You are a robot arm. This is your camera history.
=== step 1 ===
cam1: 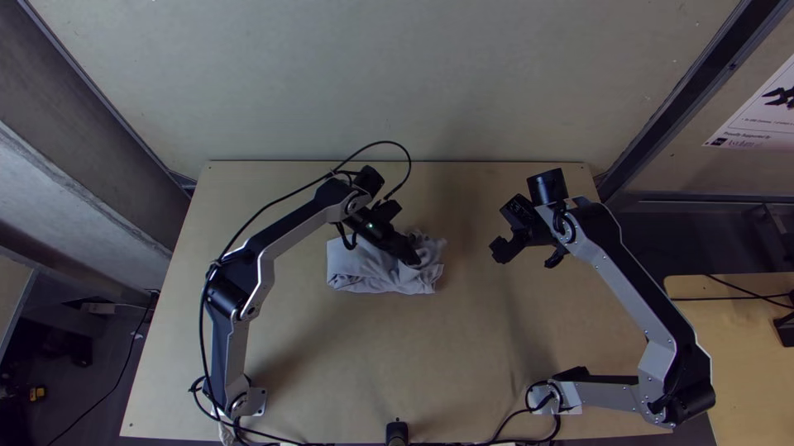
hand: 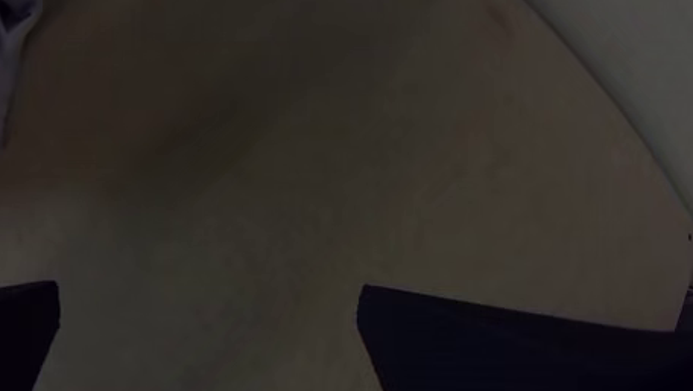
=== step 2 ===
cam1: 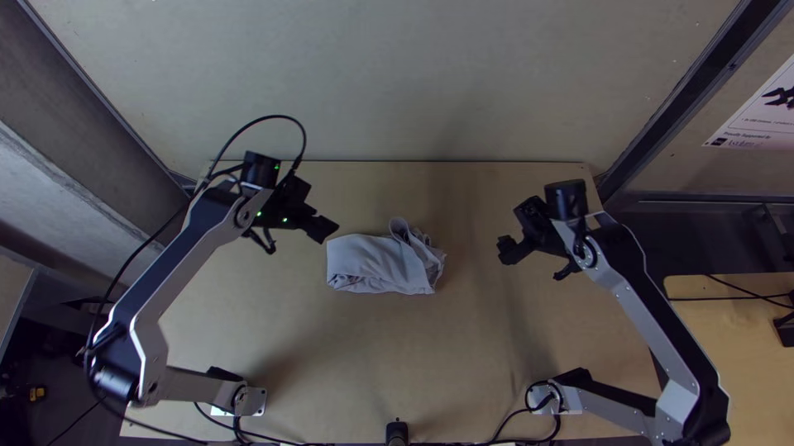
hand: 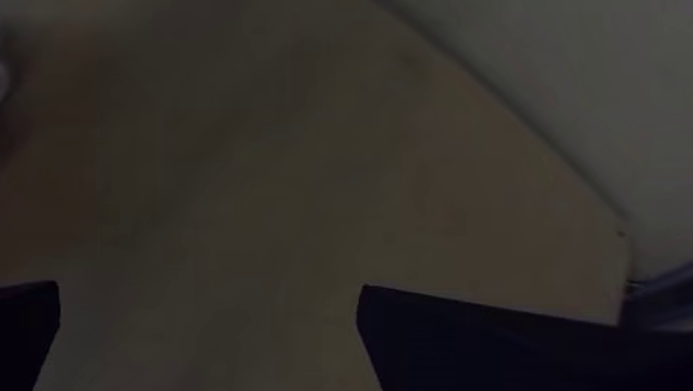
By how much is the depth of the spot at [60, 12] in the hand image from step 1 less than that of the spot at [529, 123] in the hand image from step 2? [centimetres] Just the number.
25.1
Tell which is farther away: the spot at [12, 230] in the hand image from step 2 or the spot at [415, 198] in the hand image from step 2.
spot at [415, 198] in the hand image from step 2
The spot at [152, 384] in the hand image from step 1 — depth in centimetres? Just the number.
23.6
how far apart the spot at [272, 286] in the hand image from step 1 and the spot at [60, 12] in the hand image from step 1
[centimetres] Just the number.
19.4
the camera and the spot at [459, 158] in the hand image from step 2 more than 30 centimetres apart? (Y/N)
Y
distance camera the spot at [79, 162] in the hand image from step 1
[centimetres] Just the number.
24.0
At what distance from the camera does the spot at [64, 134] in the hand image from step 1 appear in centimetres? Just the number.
23.9
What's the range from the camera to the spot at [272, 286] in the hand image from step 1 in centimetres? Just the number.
26.9
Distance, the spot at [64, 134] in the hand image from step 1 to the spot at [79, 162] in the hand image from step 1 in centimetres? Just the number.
1.7
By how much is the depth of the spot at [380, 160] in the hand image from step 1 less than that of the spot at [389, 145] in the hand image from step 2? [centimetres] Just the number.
8.6
